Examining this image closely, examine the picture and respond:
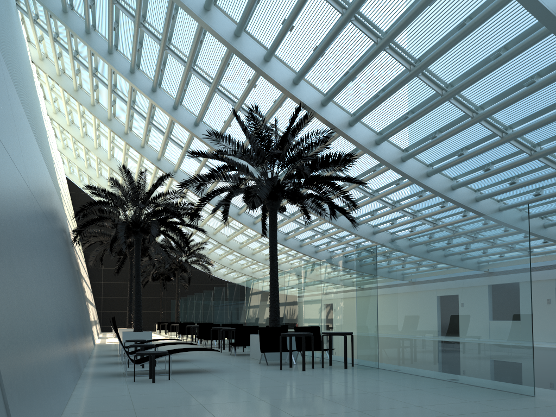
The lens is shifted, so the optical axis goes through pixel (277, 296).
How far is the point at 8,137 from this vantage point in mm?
6414

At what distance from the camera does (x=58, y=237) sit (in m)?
12.3

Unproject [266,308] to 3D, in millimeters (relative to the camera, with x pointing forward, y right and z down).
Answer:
(17287, -426, 421)

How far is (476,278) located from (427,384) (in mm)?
1865

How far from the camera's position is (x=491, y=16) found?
853 cm

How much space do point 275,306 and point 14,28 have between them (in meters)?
11.1

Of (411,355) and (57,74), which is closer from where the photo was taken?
(411,355)

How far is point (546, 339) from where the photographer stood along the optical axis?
19.9 meters

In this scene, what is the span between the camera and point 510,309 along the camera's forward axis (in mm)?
6799

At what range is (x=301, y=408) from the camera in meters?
5.76

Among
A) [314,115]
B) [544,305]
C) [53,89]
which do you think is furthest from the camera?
[53,89]

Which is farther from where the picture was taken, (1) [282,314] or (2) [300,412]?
(1) [282,314]

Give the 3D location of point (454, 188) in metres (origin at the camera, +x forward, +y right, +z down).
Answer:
(14.42, 5.38, -3.29)

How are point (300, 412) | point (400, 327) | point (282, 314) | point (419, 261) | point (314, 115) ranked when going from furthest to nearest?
point (282, 314)
point (314, 115)
point (400, 327)
point (419, 261)
point (300, 412)

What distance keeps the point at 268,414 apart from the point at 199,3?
1121 centimetres

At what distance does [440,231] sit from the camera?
8.26 m

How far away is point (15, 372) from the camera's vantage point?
3.54 metres

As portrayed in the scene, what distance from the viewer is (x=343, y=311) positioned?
1160 centimetres

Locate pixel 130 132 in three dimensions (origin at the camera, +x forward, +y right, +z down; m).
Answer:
(23.14, -7.23, -8.01)

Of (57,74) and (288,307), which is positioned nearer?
(288,307)

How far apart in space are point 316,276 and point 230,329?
12.1 feet

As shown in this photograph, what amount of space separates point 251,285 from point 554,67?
11645mm

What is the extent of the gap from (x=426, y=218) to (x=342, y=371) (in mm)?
10660
